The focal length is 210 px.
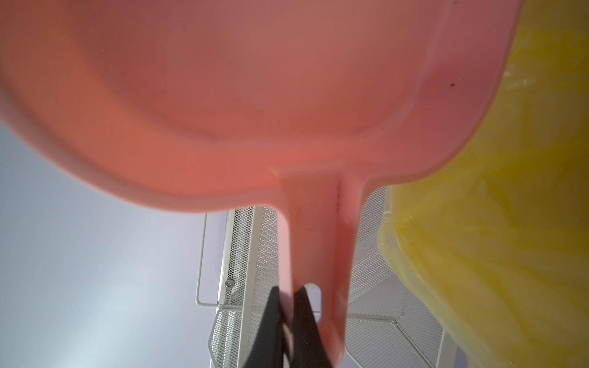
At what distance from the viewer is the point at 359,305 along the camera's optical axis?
1.037ft

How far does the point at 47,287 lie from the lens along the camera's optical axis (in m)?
0.32

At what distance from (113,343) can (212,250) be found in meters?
0.22

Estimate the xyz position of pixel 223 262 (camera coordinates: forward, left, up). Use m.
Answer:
(0.299, 0.094, -0.109)

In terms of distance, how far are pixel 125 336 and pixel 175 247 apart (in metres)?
0.16

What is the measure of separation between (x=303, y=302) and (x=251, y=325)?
11.7cm

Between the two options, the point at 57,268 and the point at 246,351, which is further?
the point at 57,268

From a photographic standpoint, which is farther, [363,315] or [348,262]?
[363,315]

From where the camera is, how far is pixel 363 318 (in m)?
0.32

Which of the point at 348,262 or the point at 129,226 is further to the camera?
the point at 129,226

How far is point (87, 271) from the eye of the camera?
12.55 inches

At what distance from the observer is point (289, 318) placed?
0.246ft

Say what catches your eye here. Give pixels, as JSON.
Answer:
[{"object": "pan", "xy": [255, 95]}]

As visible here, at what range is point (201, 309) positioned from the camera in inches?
12.59

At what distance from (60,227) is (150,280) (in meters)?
0.15

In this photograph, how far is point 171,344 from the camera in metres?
0.33

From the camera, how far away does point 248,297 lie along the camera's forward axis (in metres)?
0.16

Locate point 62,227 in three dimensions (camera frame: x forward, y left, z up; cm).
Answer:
(31.3, 34.3, -6.5)
